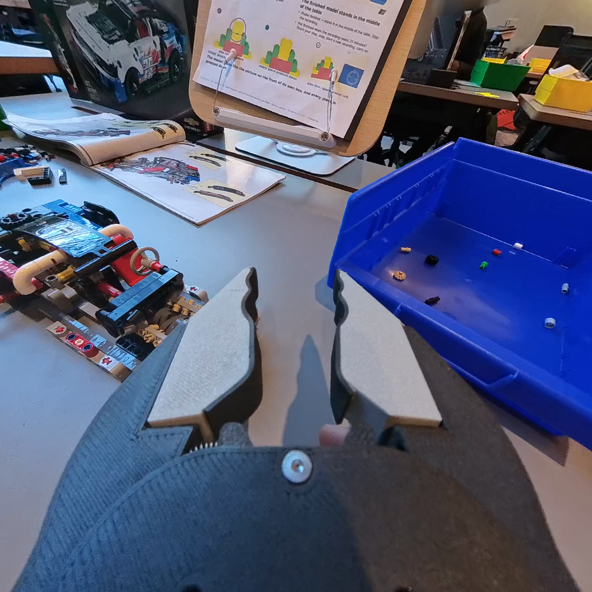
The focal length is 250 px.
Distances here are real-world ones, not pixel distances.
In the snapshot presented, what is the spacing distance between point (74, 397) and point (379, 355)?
0.199 meters

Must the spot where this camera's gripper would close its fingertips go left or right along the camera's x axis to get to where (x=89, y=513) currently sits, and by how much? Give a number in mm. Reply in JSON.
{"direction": "left", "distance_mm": 38}

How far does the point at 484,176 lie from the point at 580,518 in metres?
0.353

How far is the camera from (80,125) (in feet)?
1.617

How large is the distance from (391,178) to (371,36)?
0.292 m

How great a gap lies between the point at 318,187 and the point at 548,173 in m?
0.295

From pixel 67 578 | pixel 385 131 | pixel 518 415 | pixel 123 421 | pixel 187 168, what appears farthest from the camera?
pixel 385 131

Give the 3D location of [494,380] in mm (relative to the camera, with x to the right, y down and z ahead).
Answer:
(130, 55, 162)

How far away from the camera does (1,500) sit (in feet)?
0.419

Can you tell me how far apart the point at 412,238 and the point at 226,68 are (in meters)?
0.405

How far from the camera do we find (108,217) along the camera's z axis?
212 mm

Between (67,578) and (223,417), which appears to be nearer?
(67,578)

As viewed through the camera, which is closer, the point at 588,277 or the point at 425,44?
the point at 588,277

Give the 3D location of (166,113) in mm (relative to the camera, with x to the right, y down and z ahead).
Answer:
(-291, -411, 560)

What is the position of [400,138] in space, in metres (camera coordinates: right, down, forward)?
(0.760, -1.147, 1.814)

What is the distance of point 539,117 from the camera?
3.604 feet

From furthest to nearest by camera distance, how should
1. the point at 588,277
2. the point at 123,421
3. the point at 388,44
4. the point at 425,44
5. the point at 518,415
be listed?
1. the point at 425,44
2. the point at 388,44
3. the point at 588,277
4. the point at 518,415
5. the point at 123,421

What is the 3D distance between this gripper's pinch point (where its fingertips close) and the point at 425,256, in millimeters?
226

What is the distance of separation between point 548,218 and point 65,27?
988mm

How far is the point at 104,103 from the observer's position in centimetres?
62.8

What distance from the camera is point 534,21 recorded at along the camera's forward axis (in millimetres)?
3665

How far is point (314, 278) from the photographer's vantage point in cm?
26.7

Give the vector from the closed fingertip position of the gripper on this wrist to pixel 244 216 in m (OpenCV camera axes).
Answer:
(-0.070, -0.095, 0.188)

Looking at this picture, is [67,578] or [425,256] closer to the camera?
[67,578]

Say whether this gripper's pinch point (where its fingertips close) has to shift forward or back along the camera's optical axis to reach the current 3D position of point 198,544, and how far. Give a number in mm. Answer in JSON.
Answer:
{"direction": "back", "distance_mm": 112}

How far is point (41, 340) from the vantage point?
0.623 ft

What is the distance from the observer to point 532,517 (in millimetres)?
47
